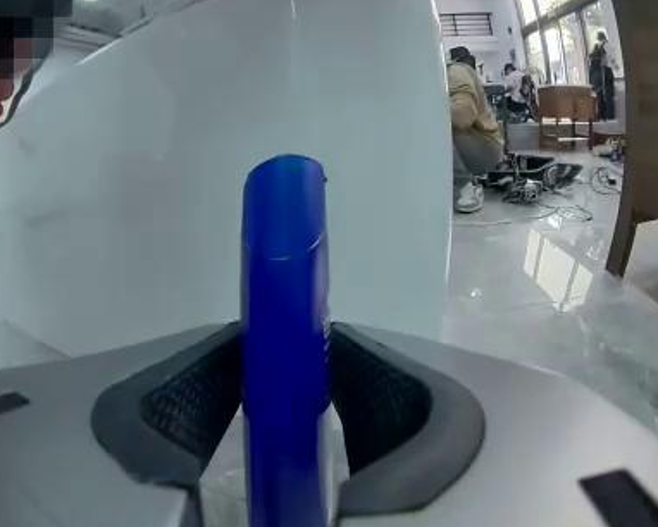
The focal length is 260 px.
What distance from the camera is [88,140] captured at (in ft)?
1.383

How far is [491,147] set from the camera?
1.115 meters

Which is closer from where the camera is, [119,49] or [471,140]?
[119,49]

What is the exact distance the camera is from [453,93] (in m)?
1.004

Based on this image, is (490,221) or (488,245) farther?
(490,221)

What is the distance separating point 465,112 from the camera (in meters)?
1.010

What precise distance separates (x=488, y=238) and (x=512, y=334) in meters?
0.488

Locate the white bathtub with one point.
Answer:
(169,228)

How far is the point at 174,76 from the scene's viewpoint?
1.190 feet

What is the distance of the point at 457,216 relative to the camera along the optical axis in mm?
1117

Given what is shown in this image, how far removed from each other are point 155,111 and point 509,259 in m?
1.024

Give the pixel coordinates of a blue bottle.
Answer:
(285, 350)

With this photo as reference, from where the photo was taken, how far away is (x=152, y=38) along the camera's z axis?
33.8 cm

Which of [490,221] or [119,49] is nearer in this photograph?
[119,49]

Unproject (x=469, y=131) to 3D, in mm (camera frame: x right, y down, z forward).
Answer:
(696, -592, 1087)

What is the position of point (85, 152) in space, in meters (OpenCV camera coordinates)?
(-0.595, -0.241, 0.432)

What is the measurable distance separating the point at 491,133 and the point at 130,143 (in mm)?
1444

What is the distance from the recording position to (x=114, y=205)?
459mm

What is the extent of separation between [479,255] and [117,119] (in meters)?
1.069
